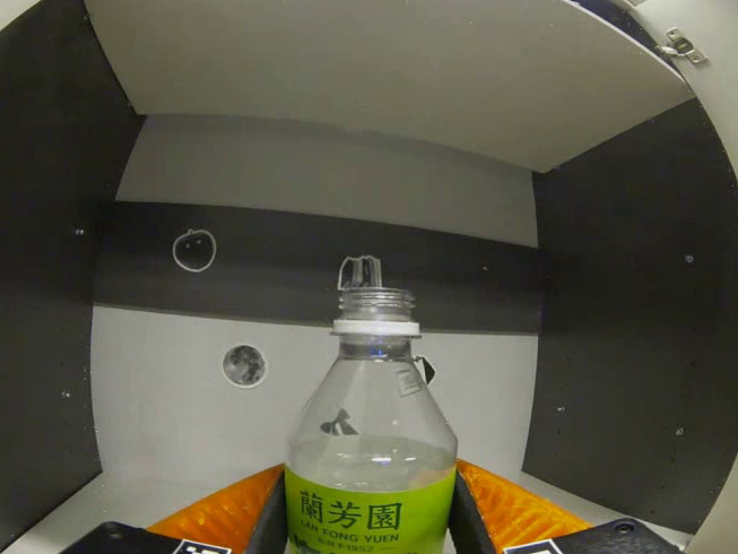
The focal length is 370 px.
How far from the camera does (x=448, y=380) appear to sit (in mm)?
352

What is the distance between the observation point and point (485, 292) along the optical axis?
14.69 inches

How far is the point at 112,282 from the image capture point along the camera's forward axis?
0.906ft

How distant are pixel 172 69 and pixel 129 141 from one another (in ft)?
0.336

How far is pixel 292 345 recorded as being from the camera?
31.4 cm

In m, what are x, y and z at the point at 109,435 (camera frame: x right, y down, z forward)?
(-0.253, 0.165, 0.252)

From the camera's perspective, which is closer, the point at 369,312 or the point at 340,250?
the point at 369,312

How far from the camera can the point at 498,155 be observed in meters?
0.381

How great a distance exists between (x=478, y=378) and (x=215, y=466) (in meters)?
0.287

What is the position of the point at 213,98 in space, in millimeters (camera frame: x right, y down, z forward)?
(-150, -197, 290)

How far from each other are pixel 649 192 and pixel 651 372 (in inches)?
7.08

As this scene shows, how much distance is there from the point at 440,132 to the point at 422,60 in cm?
11.8

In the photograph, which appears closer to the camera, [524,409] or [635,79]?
[635,79]

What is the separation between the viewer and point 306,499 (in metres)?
0.088

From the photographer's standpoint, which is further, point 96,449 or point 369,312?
point 96,449

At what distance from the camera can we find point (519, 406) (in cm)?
37.4

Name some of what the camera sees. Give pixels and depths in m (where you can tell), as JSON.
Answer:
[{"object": "clear bottle", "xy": [372, 525]}, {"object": "shelf board", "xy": [372, 40], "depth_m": 0.219}]

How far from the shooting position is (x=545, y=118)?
293mm
